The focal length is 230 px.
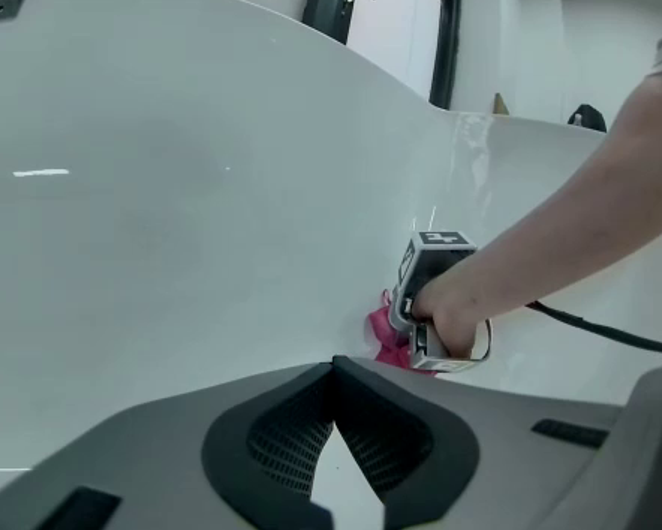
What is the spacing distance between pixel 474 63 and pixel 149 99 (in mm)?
1467

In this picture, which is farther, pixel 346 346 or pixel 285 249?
pixel 346 346

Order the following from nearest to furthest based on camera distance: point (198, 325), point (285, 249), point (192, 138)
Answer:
point (192, 138) < point (198, 325) < point (285, 249)

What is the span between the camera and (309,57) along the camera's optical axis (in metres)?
0.19

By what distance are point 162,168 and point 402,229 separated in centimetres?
33.8

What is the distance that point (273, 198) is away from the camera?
0.23 m

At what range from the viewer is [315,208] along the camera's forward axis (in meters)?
0.26

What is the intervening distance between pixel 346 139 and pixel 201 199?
0.18 m

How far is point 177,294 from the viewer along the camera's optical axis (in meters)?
0.19

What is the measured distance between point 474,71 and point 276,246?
1406mm

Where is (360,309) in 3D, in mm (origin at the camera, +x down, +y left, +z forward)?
(70, -46, 352)

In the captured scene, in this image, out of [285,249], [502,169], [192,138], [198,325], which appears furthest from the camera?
[502,169]

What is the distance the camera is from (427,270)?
0.24 m

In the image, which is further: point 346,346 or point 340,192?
point 346,346

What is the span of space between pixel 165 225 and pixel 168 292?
6.3 cm

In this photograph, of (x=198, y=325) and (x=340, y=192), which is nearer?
(x=198, y=325)

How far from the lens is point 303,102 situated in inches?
8.23

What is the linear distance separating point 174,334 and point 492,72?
5.039 ft

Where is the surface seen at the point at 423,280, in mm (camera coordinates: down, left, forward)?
(19, -106, 249)

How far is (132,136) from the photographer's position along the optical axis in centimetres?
12.3

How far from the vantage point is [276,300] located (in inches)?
10.26

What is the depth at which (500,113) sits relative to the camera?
849mm

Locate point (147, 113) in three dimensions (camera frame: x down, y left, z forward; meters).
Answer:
(-0.116, 0.143, 0.124)
